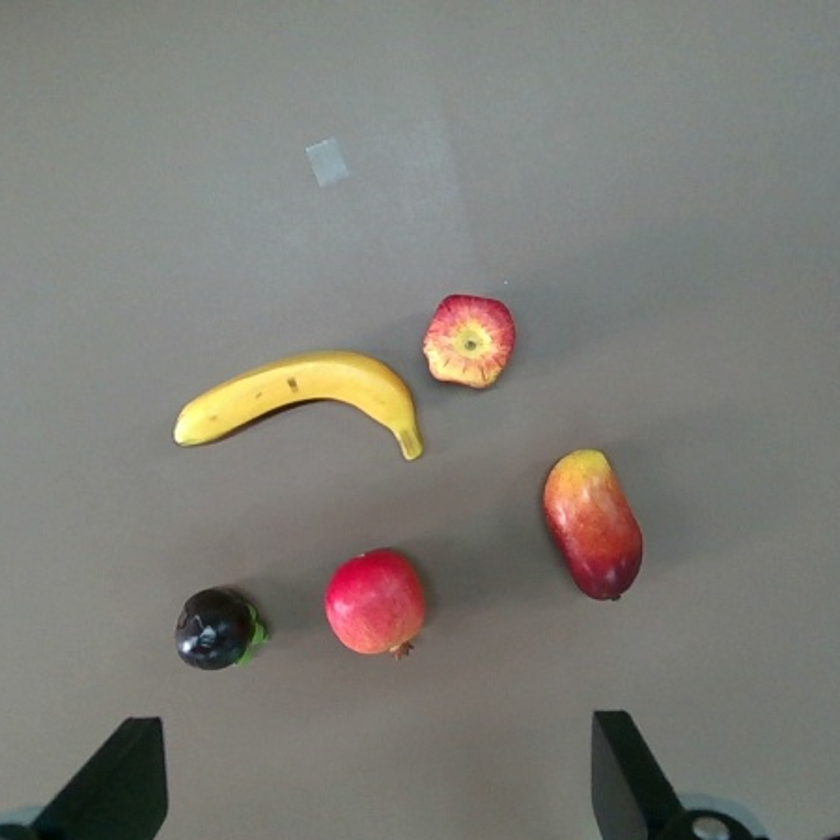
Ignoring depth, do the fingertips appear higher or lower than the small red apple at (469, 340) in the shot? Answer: Lower
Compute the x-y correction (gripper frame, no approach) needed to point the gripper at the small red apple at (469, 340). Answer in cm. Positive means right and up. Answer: (3.8, 11.2)
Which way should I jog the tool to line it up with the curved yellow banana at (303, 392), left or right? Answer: left
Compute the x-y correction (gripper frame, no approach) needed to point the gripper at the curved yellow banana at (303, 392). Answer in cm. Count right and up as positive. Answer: (-8.6, 7.6)
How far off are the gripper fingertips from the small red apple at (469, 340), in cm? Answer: 37.3
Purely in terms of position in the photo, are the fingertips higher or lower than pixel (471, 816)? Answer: Higher
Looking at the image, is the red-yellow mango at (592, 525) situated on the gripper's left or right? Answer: right
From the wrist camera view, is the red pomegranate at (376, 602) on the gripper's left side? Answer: Yes
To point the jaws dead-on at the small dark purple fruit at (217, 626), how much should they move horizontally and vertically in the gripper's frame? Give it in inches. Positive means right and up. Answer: (-6.0, -4.0)
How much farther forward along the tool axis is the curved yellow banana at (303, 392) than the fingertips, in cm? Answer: 39.0
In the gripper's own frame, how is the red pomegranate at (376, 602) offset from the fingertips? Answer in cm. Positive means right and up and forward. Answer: (-3.0, -7.8, 36.7)
